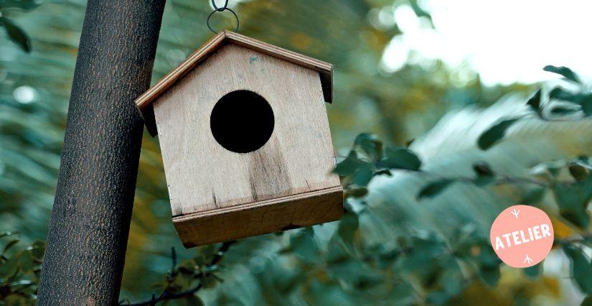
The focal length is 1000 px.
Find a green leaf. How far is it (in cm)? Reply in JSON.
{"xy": [494, 133], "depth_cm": 88.9}
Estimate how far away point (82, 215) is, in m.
0.901
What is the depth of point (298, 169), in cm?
94.8
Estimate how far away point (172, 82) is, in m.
0.961
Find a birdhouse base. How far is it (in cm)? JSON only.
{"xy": [260, 218], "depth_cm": 96.5}
